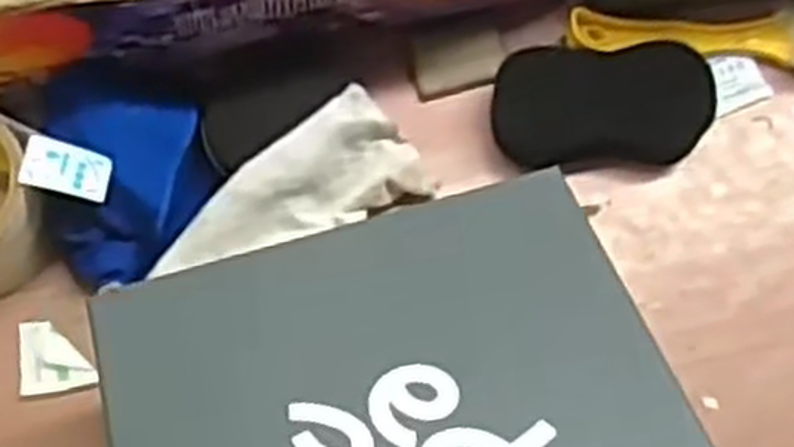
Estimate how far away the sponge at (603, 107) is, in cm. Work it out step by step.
Edge pixels: (490, 108), (716, 106)
Real span ≈ 13.3 cm
Span in the image = √((716 - 490)² + (108 - 106)²) = 226 px
Focal length ≈ 1150 px
Depth = focal length · real span / span in the image = 1150 · 13.3 / 226 = 67.7 cm
